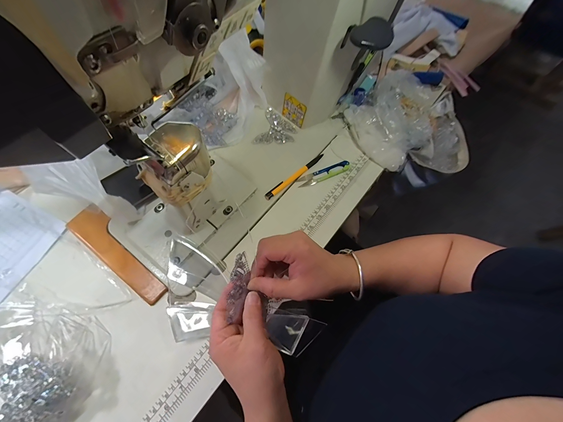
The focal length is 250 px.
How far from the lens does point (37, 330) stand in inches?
13.88

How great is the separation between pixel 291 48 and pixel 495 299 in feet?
1.315

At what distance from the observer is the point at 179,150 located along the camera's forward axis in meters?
0.257

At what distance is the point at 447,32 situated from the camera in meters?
0.639

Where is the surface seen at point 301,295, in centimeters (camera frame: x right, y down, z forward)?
(2.2, 9.3, 27.7)

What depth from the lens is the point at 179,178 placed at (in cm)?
26.7

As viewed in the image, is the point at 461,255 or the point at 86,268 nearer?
the point at 461,255

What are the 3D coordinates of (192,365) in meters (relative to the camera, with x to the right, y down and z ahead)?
(-0.120, 0.208, 0.336)

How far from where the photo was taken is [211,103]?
46.0 centimetres

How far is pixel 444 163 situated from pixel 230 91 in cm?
47.0

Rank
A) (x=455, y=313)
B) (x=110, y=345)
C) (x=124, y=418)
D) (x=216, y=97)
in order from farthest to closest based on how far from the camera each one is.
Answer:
(x=216, y=97)
(x=110, y=345)
(x=124, y=418)
(x=455, y=313)

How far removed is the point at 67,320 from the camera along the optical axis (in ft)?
1.174

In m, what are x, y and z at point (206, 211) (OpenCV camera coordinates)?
(-0.123, 0.000, 0.409)

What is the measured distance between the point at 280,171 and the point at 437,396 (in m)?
0.367

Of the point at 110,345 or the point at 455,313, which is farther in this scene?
the point at 110,345

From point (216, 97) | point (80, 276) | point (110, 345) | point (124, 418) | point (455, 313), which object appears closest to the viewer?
point (455, 313)

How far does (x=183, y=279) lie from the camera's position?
0.362m

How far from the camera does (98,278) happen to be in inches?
15.15

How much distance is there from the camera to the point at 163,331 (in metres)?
0.351

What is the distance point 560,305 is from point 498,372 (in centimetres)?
7.2

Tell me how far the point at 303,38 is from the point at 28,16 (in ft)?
1.094

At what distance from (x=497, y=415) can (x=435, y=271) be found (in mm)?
180

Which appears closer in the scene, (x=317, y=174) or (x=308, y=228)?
(x=308, y=228)
